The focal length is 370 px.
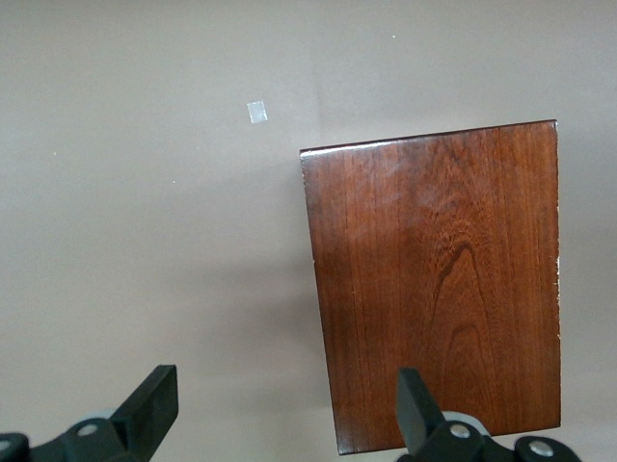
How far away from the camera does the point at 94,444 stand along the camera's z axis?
10.0 centimetres

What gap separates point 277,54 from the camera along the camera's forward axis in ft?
1.791

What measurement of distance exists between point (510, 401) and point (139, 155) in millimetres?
594

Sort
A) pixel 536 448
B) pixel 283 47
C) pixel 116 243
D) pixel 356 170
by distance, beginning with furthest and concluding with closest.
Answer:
pixel 116 243
pixel 283 47
pixel 356 170
pixel 536 448

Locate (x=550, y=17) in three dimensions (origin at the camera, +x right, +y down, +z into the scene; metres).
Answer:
(0.352, -0.320, 0.545)

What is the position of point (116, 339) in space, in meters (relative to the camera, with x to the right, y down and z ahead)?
(-0.322, 0.172, 0.612)

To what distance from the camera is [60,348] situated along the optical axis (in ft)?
2.010

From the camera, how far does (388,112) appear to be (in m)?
0.562

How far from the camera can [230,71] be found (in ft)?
1.800

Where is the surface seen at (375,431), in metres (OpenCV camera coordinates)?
(0.072, 0.220, 0.415)

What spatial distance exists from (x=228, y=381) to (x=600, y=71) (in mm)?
760

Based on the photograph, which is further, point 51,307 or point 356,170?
point 51,307

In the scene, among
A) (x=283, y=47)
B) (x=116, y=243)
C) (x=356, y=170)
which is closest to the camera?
(x=356, y=170)

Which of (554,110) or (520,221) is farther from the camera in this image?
(554,110)

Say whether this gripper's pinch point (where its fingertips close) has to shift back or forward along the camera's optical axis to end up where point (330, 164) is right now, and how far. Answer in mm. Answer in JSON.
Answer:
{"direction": "forward", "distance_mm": 202}

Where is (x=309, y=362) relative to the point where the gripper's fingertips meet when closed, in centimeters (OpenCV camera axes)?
(0.8, 15.1, 46.0)

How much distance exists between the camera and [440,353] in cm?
40.2

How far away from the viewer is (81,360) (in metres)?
0.617

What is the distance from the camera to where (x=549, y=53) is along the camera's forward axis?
55.3 cm

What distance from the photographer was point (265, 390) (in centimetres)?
63.1

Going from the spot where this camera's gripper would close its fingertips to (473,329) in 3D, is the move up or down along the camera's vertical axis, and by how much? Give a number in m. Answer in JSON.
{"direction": "down", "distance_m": 0.039}

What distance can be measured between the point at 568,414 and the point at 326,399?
427 millimetres

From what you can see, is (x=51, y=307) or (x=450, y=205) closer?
(x=450, y=205)

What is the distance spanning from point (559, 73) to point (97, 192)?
2.383 feet

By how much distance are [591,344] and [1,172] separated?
3.259 feet

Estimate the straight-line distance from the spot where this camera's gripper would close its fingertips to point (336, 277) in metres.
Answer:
0.224

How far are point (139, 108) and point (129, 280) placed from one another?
268 millimetres
